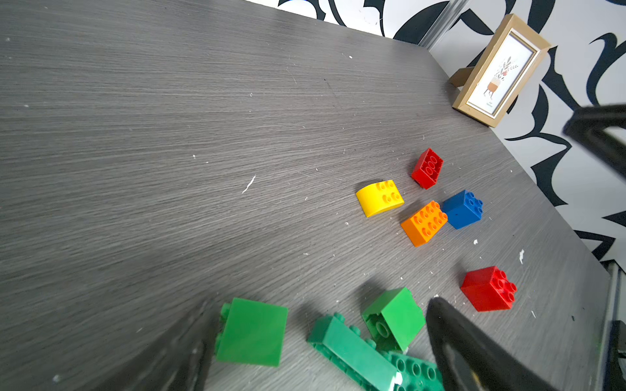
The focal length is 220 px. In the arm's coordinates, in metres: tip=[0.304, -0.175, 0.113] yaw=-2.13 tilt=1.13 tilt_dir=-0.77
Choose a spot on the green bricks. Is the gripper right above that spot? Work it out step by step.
Green bricks: at (252, 331)
Spot straight below the gripper: (277, 326)
Gap right in the image: about -0.017 m
Gap up in the image: about -0.003 m
Image right, in the arm's axes = (cos(yaw), sin(yaw)) = (cos(-2.13), sin(-2.13)) = (-0.531, -0.848)
Image up, in the arm's axes = (-sin(yaw), cos(yaw)) = (0.848, -0.531)
Move = gap right * image right + gap up * image up = -0.017 * (-0.531, -0.848) + (-0.003) * (0.848, -0.531) = (0.006, 0.016) m
Goal = tip + move = (0.304, -0.175) + (0.006, 0.016) = (0.310, -0.159) m
Length of the move = sqrt(0.006^2 + 0.016^2) = 0.017 m
Lined up (within 0.02 m)? 0.017 < 0.02, so yes
